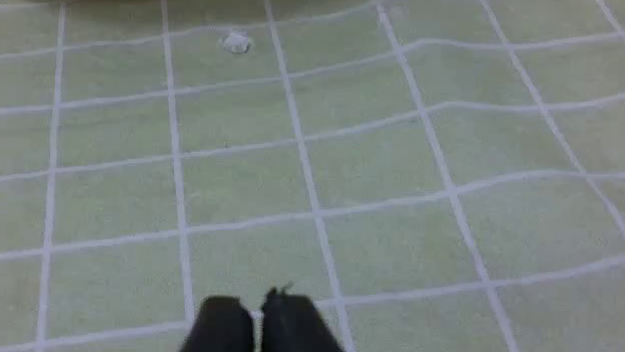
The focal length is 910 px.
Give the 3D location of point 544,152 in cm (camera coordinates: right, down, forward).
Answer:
(8.3, -0.9, 33.6)

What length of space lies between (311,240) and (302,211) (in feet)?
0.045

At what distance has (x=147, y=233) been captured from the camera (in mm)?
311

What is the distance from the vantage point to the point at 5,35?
393 mm

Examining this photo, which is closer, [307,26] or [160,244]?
[160,244]

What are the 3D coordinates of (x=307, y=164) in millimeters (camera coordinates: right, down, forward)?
(-2, -4, 334)

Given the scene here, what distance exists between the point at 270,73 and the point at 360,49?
40mm

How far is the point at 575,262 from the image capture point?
0.986 ft

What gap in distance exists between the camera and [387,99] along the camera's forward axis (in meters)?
0.358

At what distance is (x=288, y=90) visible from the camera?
364 millimetres

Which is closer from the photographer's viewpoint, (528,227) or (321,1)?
(528,227)

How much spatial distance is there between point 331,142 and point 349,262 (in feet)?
0.189

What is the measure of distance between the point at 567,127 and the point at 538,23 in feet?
0.217

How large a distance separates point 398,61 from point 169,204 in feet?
0.382

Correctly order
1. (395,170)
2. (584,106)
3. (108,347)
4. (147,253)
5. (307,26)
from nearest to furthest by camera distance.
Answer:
(108,347), (147,253), (395,170), (584,106), (307,26)

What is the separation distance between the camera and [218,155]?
1.108ft

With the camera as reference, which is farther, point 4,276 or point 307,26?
point 307,26

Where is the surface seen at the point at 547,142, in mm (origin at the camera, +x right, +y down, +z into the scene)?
(85, -13, 339)

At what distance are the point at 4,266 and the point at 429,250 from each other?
142 mm

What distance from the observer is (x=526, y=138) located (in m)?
0.341

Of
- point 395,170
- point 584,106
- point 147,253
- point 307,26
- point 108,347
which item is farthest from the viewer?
point 307,26

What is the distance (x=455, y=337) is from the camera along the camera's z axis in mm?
281

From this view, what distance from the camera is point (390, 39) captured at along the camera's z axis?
0.386 metres
